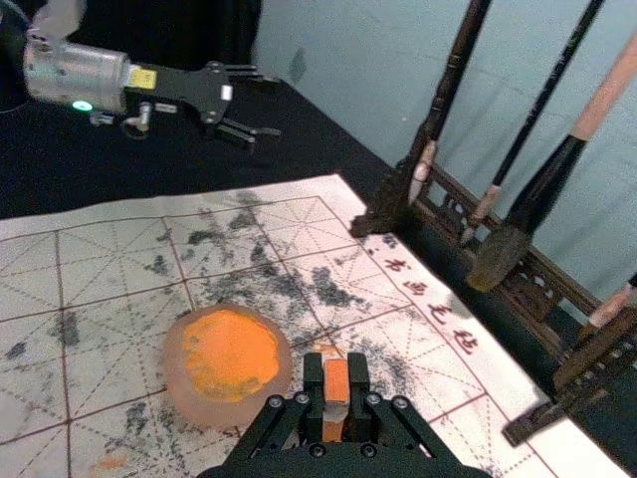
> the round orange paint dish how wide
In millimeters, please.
roughly 90 mm
